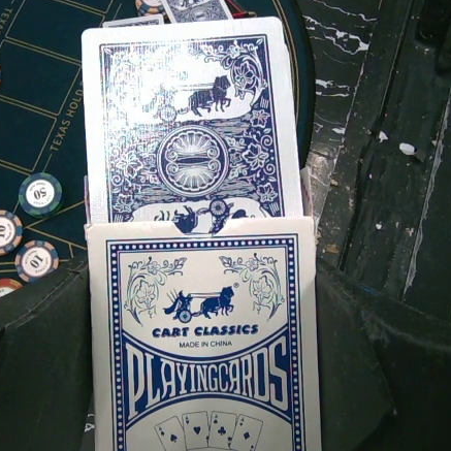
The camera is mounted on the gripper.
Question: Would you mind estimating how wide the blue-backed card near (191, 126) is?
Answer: 6.3 centimetres.

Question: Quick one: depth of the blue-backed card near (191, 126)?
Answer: 12.3 centimetres.

